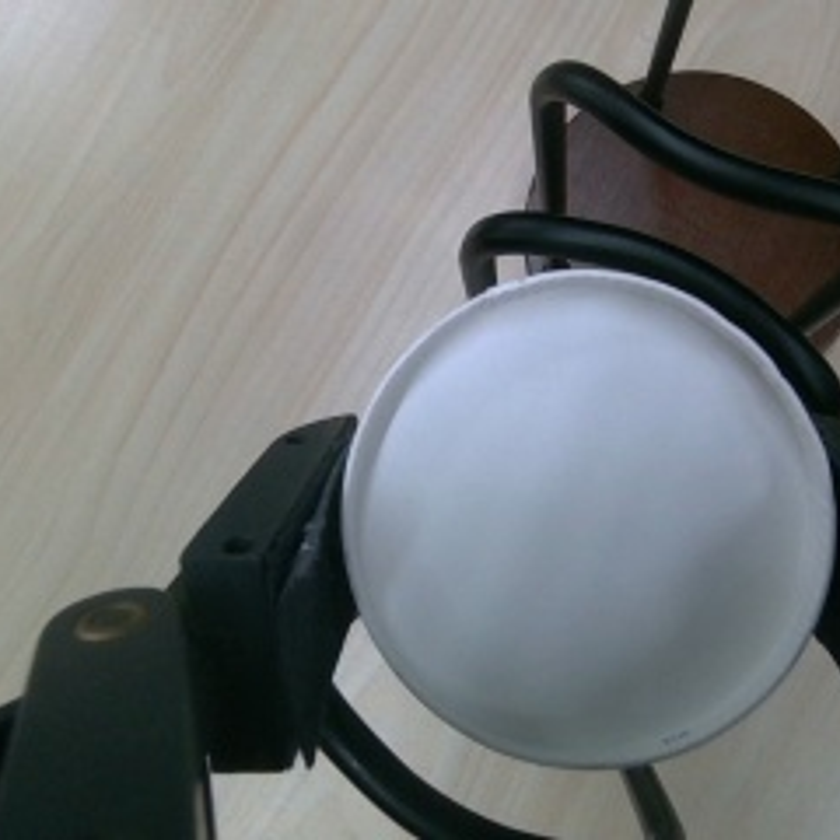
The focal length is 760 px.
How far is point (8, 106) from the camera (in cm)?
26.1
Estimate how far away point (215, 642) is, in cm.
6.9
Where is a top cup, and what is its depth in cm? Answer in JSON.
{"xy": [586, 516], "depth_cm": 8.0}
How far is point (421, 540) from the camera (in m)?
0.08
